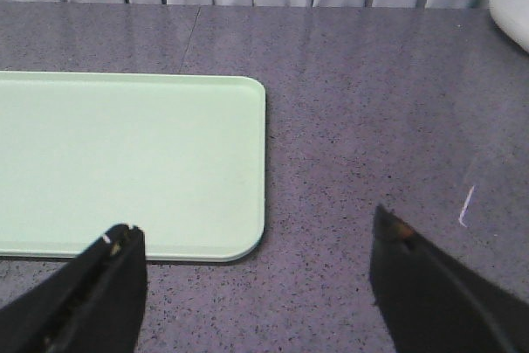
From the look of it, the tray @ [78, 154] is 17.0 inches from the camera.
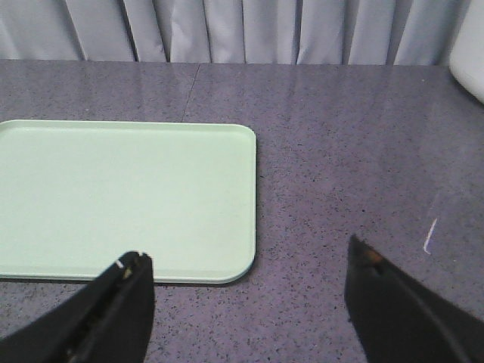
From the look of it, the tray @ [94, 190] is 17.0 inches from the camera.
